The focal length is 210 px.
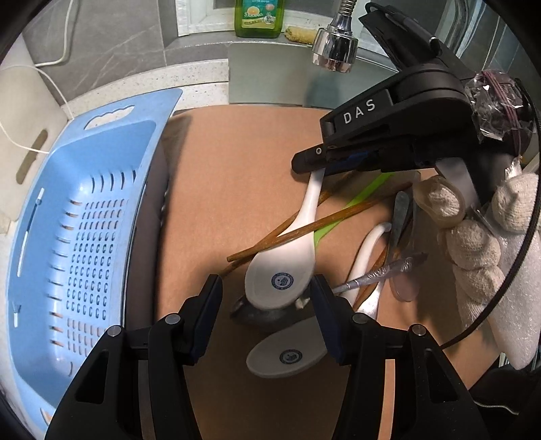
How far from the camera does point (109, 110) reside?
0.539 feet

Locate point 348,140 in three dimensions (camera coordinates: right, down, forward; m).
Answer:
(0.043, -0.046, 0.100)

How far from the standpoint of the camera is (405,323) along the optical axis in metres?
0.14

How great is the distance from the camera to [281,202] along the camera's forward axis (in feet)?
0.59

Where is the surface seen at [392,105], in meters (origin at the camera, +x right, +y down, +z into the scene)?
(0.053, -0.051, 0.066)

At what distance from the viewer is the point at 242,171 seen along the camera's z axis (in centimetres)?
19.5

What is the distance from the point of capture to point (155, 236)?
6.14 inches

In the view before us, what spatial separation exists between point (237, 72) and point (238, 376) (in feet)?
1.18

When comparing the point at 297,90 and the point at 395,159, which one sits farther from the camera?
the point at 297,90

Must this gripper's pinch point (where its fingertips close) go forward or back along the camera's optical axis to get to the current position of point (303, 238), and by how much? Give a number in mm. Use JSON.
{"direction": "forward", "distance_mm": 25}

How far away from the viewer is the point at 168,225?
168mm

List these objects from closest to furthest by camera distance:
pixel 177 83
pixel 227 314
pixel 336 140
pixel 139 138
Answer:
pixel 336 140 → pixel 227 314 → pixel 139 138 → pixel 177 83

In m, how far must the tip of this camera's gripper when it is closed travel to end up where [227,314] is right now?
0.04

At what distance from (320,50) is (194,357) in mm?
265

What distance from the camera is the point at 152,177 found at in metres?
0.15

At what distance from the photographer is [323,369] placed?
123 millimetres

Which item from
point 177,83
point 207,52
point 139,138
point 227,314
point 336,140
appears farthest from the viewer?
point 177,83

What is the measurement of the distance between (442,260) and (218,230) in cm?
23.6

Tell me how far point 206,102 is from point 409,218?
33.5 cm

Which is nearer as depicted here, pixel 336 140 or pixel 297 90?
pixel 336 140

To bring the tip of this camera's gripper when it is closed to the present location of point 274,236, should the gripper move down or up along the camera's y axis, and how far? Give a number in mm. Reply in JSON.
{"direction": "up", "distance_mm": 26}

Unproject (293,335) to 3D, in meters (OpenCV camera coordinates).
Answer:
(0.018, 0.076, 0.129)

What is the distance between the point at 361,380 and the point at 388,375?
0.427ft

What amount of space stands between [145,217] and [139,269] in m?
0.04

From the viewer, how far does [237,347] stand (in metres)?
0.13

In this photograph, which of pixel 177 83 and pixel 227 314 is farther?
pixel 177 83

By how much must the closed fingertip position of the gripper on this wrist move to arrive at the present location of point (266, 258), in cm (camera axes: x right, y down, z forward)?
(-0.1, -1.2, 1.4)
